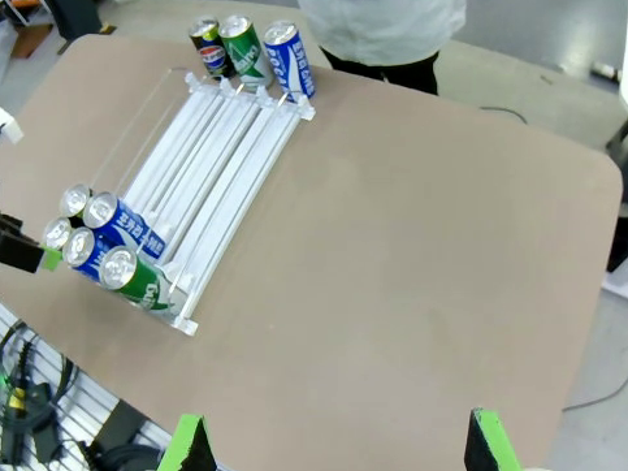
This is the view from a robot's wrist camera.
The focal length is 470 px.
- does the camera sit more than 1000 millimetres from the spot at (x=538, y=3)
- Yes.
- does the camera sit more than 670 millimetres from the spot at (x=107, y=106)
- Yes.
- does the camera sit more than 1000 millimetres from the counter at (x=427, y=276)
- No.
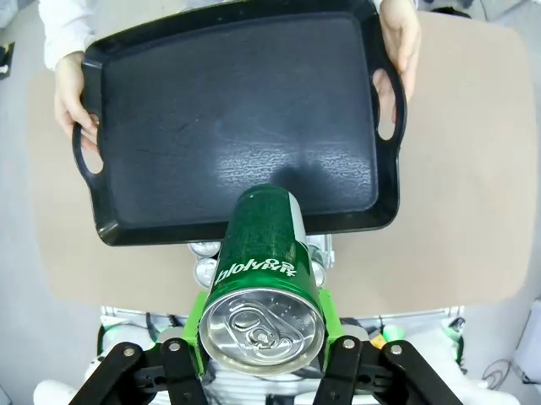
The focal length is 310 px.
- does the camera sit more than 260 millimetres from the bare tray at (x=228, y=118)
- Yes.
- does the camera sit more than 50 millimetres from the can at (x=264, y=270)
- Yes.
- does the camera sit more than 230 millimetres from the spot at (x=487, y=244)
- Yes.
